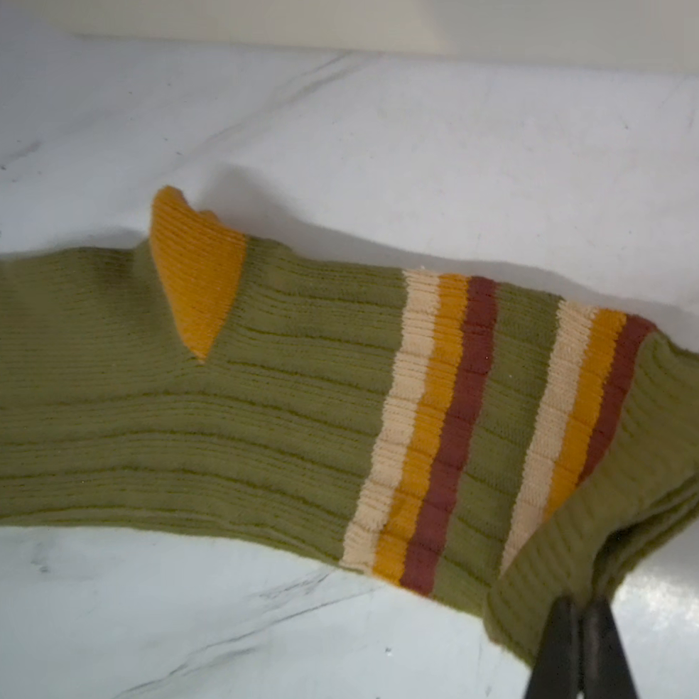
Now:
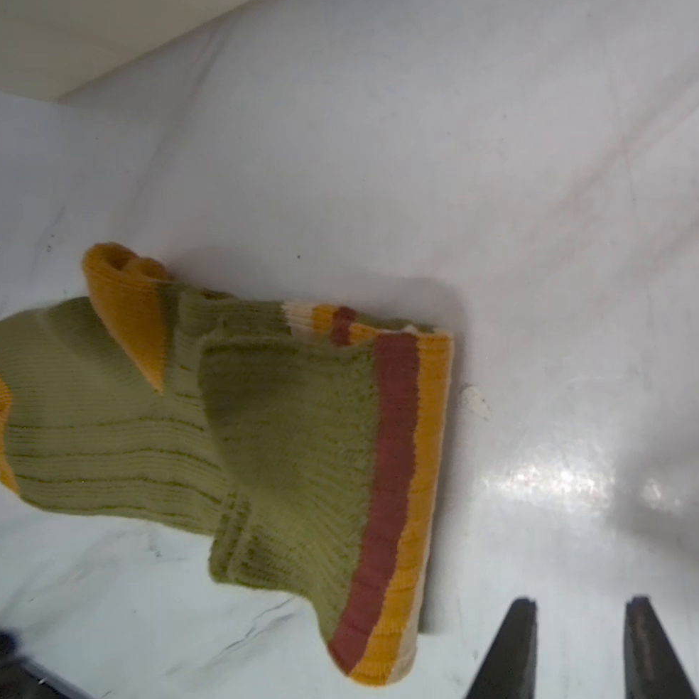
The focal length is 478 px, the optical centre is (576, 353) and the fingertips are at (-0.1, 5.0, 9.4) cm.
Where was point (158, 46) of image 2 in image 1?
[263, 42]
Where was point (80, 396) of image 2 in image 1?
[33, 368]
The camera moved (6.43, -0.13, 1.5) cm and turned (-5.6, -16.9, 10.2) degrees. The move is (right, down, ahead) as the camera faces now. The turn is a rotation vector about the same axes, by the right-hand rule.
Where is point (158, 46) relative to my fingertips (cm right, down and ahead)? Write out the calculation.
Same point in image 1: (263, 42)
Lens distortion: small
Corrected for the turn = (263, 42) rotated by (5.6, 16.9, -10.2) degrees = (377, 69)
Shift in x = 377 − 158 = 219 px
Pixels from centre = 377 − 576 = -199 px
Depth = (focal length × move right − pixels from centre × move ahead) / shift = (478 × 6.43 − (-199) × 1.5) / 219 = (3073.54 − (-298.5)) / 219 = 3372.04 / 219 = 15.4 cm
Right of the camera ≈ -13.5 cm
Down from the camera ≈ -9.3 cm
From the fingertips = (right, down, depth) − fingertips = (-13.5, -9.3, 15.4) − (-0.1, 5.0, 9.4) = (-13.4, -14.3, 6.0) cm
Between the fingers? no
